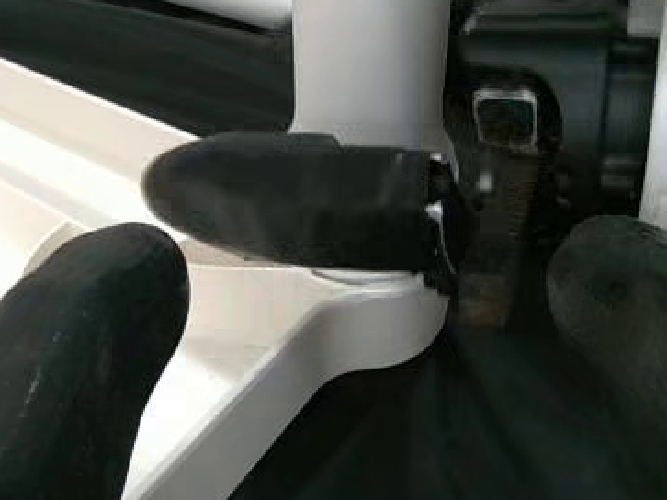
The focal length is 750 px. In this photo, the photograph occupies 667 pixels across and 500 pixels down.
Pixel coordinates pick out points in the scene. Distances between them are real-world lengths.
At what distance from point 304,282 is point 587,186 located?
0.238ft

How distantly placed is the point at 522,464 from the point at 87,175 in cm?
17.7

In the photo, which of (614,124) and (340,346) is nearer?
(614,124)

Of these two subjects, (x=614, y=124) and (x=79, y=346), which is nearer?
(x=79, y=346)

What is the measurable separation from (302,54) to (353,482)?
10.2 centimetres

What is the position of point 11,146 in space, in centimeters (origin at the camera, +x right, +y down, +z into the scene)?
(-12.5, -4.1, 28.6)

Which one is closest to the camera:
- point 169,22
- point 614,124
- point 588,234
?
point 588,234

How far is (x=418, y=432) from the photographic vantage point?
195 mm

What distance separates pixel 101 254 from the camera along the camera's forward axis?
3.28 inches

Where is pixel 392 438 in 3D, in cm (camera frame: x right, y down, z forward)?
(1.5, 4.8, 19.4)

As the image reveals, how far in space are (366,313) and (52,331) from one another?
0.125 meters

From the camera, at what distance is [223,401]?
16.5 cm

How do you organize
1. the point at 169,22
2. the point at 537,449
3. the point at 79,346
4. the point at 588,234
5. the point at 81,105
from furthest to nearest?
1. the point at 169,22
2. the point at 81,105
3. the point at 537,449
4. the point at 588,234
5. the point at 79,346

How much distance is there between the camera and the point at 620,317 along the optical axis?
8.6 cm

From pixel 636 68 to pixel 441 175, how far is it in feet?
0.128

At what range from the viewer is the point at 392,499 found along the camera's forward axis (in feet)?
0.595

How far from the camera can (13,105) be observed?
0.953 feet

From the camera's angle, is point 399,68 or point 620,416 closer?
point 620,416

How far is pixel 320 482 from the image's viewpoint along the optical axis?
0.185m

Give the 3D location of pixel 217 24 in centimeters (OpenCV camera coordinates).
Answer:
(-5.8, -11.3, 36.8)

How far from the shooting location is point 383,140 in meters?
0.163

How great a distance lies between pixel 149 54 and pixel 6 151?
0.333 ft

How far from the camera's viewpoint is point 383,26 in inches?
5.90
